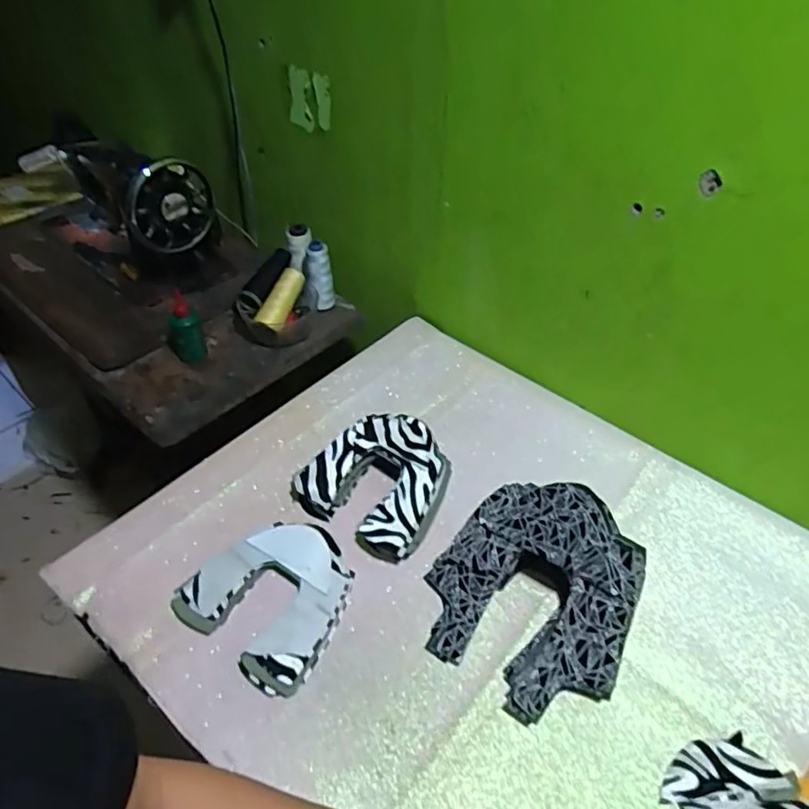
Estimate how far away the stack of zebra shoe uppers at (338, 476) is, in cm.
71.0
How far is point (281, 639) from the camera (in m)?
0.61
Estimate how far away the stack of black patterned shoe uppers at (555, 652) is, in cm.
59.8
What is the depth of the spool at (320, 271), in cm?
95.9
